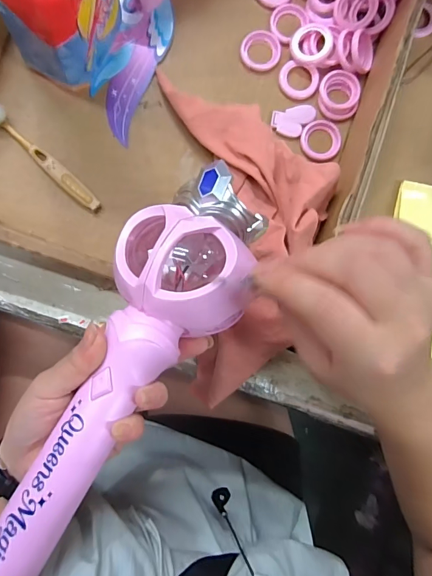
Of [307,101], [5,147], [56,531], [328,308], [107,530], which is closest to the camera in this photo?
[328,308]

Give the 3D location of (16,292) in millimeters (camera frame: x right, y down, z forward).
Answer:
(-188, 4, 346)

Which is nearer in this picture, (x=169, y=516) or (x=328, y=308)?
(x=328, y=308)

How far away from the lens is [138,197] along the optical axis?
1.189 feet

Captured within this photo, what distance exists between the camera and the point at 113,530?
265 millimetres

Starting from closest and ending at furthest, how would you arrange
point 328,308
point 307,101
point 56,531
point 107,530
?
point 328,308 → point 56,531 → point 107,530 → point 307,101

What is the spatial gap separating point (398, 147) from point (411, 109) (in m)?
0.038

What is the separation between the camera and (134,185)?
0.362 metres

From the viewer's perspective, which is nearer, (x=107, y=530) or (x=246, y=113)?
(x=107, y=530)

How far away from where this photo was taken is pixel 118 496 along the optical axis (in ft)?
1.167

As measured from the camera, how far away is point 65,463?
21.6 centimetres

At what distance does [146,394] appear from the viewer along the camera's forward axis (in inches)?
9.06

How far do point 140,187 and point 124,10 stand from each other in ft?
0.551

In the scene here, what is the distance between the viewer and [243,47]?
1.246 ft

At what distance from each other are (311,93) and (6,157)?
11.42 inches

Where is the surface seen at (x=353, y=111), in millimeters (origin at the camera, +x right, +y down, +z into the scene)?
(125, -166, 395)

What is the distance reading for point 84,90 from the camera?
1.173 feet

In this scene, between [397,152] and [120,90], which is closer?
[120,90]

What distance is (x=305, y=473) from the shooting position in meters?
1.159

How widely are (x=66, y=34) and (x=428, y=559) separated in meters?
0.478

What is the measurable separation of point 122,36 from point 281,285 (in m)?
0.312

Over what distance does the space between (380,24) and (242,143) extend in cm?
18.0

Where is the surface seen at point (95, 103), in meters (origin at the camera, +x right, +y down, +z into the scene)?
(-0.117, -0.173, 0.359)
